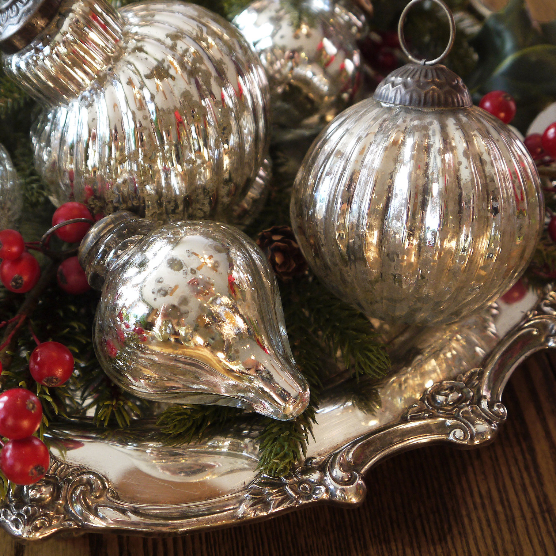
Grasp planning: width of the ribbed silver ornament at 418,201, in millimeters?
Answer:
72mm
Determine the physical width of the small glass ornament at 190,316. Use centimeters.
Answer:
5.1cm
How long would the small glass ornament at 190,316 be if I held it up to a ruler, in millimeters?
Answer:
74mm
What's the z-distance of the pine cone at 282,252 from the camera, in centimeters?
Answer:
26.6cm
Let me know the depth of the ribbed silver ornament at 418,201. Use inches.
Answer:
8.7in
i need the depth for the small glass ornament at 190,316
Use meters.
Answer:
0.207m
